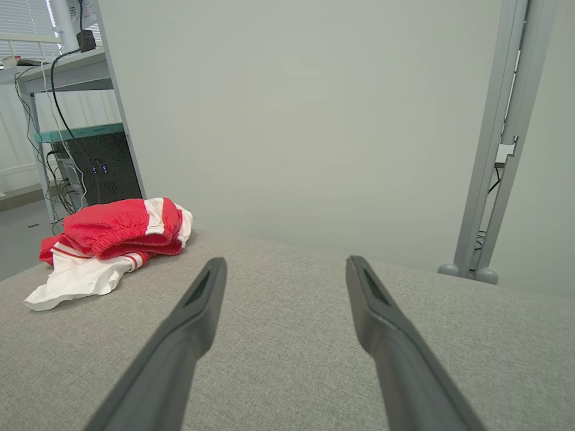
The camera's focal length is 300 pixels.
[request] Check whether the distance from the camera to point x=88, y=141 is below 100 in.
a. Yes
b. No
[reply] a
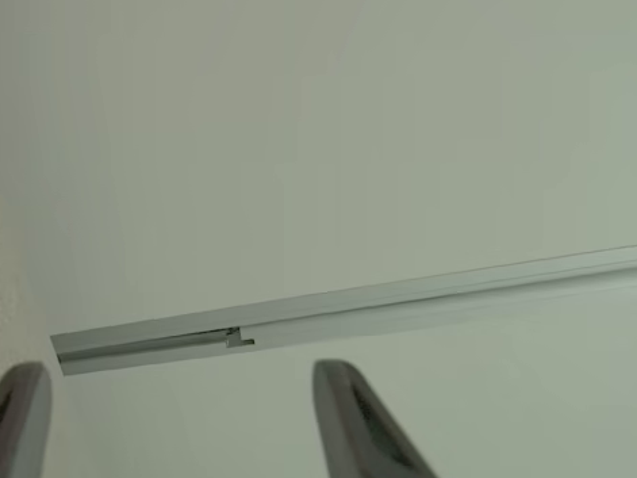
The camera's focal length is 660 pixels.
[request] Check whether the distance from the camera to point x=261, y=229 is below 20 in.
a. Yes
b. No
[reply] b
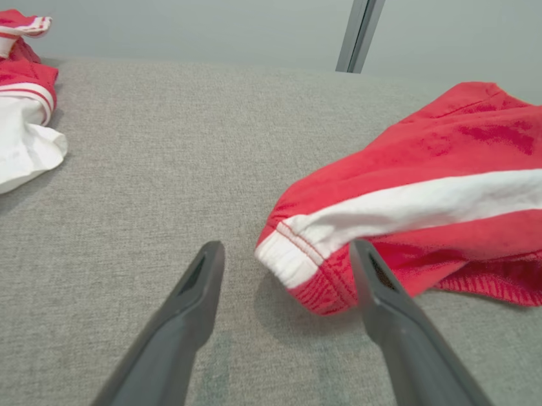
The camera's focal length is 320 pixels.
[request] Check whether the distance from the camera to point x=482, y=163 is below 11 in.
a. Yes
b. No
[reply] a
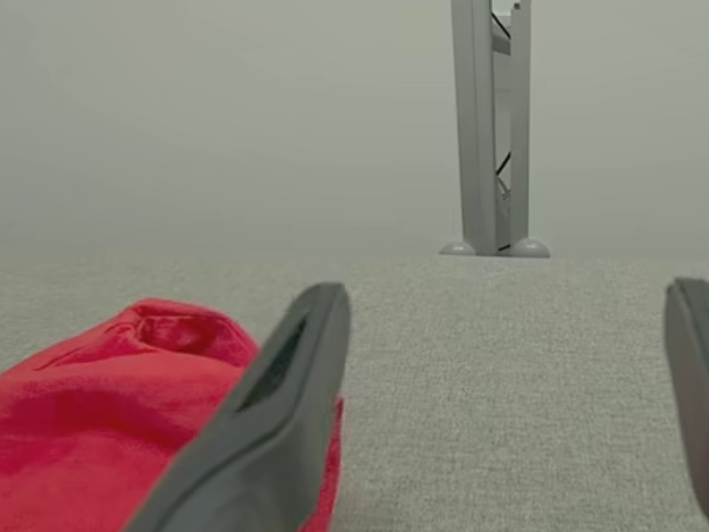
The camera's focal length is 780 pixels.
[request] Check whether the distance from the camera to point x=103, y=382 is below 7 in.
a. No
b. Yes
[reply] a
